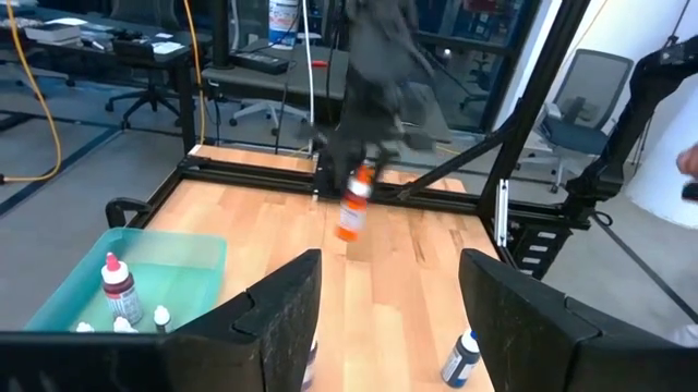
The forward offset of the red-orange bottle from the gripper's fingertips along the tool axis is 36cm.
